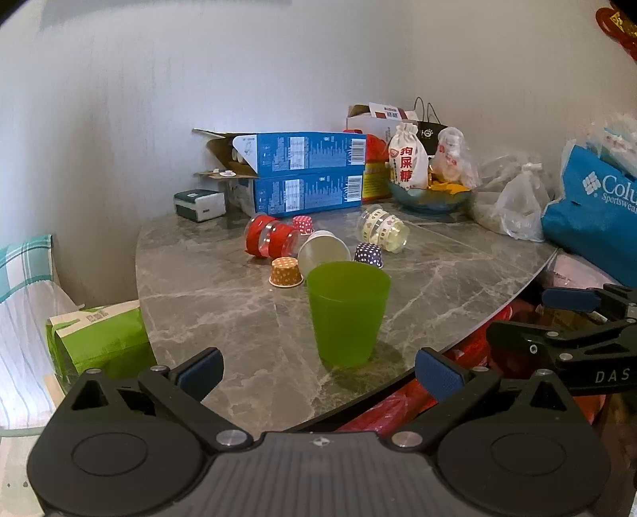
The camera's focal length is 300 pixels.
Query: Which is the closer of the two, the green plastic cup @ column 346, row 288 or the white paper cup @ column 321, row 248? Reply in plain English.
Result: Pretty sure it's the green plastic cup.
Query: How far away from the viewer does the orange dotted cup @ column 284, row 275 sit? Roughly is fine. Reply in plain English.
Result: 16 inches.
Query: Sanity check: how long is the green plastic cup @ column 346, row 288 really? Roughly is fine. Reply in plain English.
Result: Around 4 inches long.
